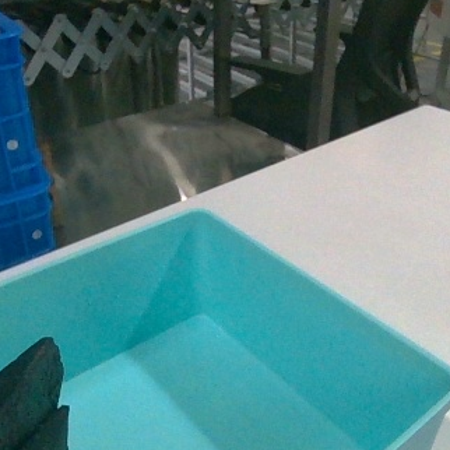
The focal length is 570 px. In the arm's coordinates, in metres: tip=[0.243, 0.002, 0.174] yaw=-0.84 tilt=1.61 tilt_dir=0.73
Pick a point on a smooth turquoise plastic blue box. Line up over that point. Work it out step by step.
Smooth turquoise plastic blue box: at (245, 405)
Where the gripper would land: below the picture
Gap right in the picture ~ -0.010 m
Gap up in the picture ~ 0.208 m
Picture right, in the arm's axes = (cos(yaw), sin(yaw)) = (cos(-0.84), sin(-0.84)) = (0.667, -0.745)
Picture up, in the arm's axes = (-sin(yaw), cos(yaw)) = (0.745, 0.667)
Move = gap right * picture right + gap up * picture up = -0.010 * (0.667, -0.745) + 0.208 * (0.745, 0.667) = (0.148, 0.146) m
New position = tip + move = (0.243, 0.002) + (0.148, 0.146) = (0.391, 0.148) m
Length of the move = sqrt(0.148**2 + 0.146**2) = 0.208 m
Lined up to begin with (within 0.02 m)? 0.208 >= 0.02, so no
